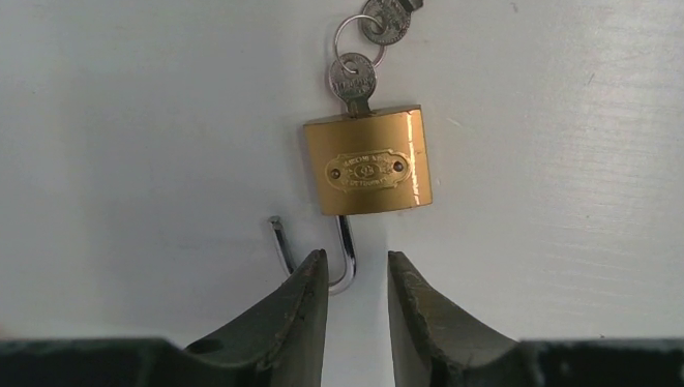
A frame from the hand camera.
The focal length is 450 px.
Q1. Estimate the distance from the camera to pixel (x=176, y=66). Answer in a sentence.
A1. It's about 15.1 centimeters away.

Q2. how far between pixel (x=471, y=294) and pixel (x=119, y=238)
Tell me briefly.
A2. About 14.0 centimeters.

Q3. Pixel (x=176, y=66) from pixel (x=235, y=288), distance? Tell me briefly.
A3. Roughly 8.6 centimeters.

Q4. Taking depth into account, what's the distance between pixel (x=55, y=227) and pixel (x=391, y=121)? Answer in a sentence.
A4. That's roughly 14.5 centimeters.

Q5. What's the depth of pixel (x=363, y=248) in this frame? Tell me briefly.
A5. About 16.4 centimeters from the camera.

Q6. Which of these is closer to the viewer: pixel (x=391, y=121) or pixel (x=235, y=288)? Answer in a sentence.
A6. I'd say pixel (x=391, y=121).

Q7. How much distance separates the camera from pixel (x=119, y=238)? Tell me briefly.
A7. Close to 18.1 centimeters.

